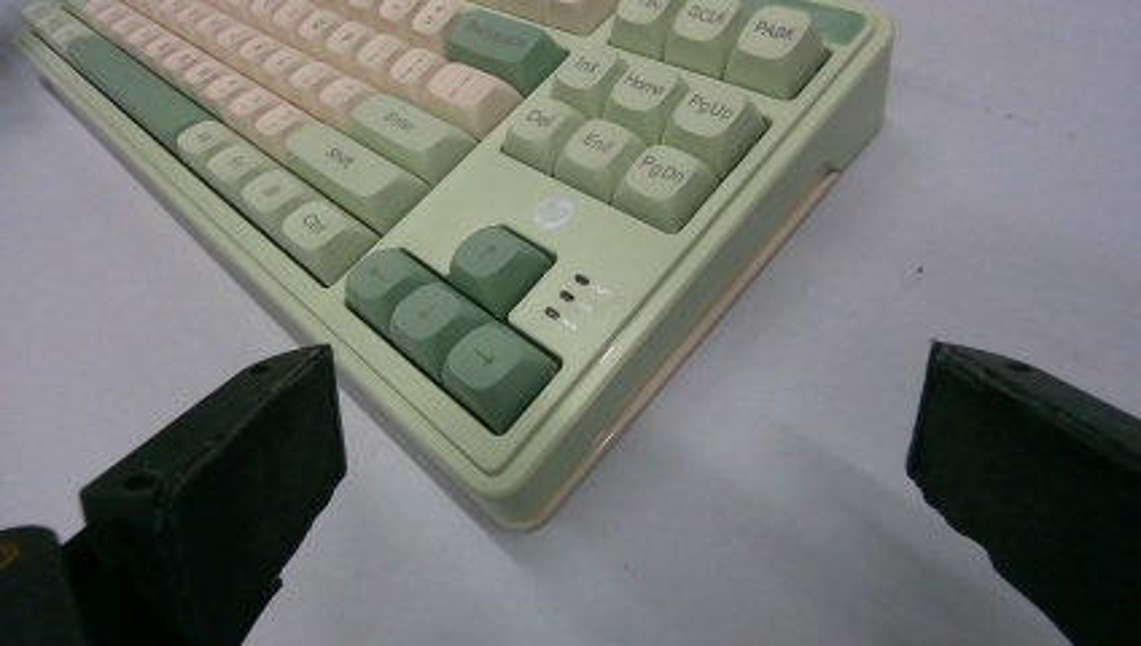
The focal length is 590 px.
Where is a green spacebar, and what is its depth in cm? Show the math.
Pixel: (149, 100)
Endpoints: (119, 105), (147, 69)
Size in pixels = √((147 - 119)² + (105 - 69)²) = 46 px
Physical size ≈ 1.7 cm
Distance from the camera = focal length · physical size / size in pixels = 590 · 1.7 / 46 = 21.8 cm
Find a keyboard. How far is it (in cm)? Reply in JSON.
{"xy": [501, 181], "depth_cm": 14.8}
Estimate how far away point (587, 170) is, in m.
0.137
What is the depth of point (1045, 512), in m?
0.068
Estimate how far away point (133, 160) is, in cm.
20.1
